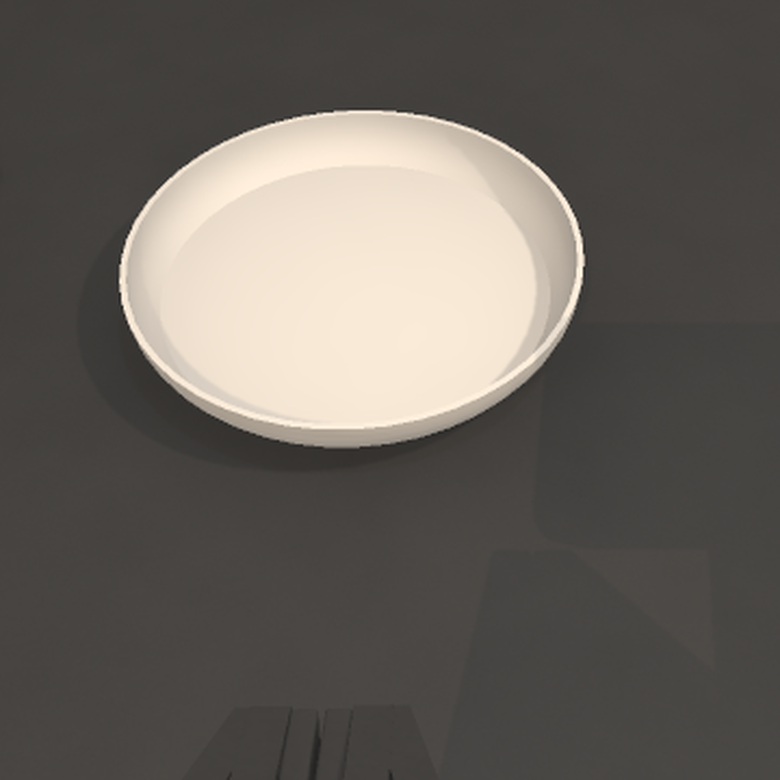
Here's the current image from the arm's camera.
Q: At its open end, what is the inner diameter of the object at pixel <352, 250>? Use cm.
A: 10
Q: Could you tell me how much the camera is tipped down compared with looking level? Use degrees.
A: 49
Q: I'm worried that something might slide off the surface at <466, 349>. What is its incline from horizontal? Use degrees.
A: 0
